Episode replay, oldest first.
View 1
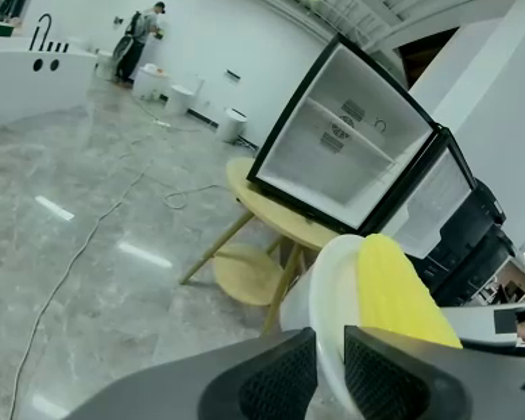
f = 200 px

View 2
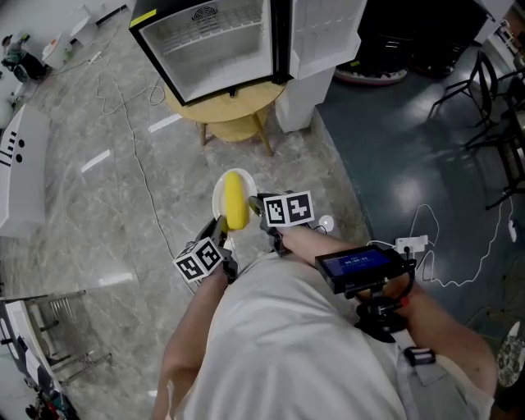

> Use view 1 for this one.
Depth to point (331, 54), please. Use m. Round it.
0.44
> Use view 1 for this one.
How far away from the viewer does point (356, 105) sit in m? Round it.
0.66
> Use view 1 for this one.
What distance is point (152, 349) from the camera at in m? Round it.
0.73
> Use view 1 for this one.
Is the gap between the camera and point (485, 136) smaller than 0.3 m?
no
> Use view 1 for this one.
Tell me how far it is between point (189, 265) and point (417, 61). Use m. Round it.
3.46
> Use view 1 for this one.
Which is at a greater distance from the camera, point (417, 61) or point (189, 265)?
point (417, 61)
